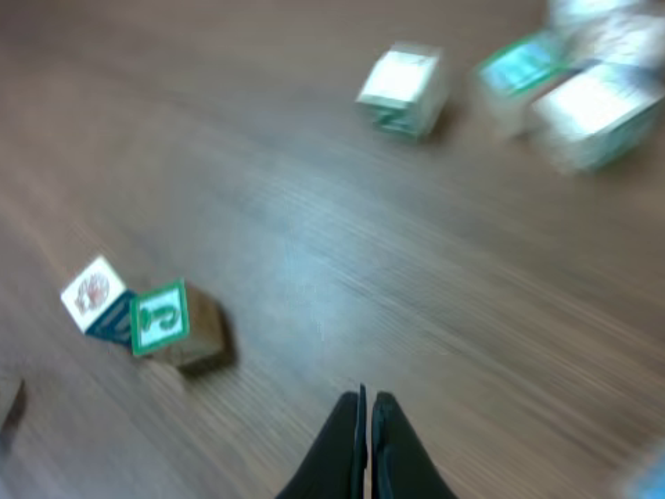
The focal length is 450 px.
- Is the distance from the camera to the spot at pixel (305, 325) smaller than the distance from the camera to the spot at pixel (371, 67)? Write 1 for yes and 0 for no.
- 1
- the spot at pixel (525, 333) or the spot at pixel (578, 471) nearer to camera
Reply in plain English.
- The spot at pixel (578, 471) is closer to the camera.
- How far is it from the spot at pixel (525, 333) over to the spot at pixel (578, 471)? Measure in inches. A rough figure will do. Reply in plain English.
- Around 2 in, point to point.
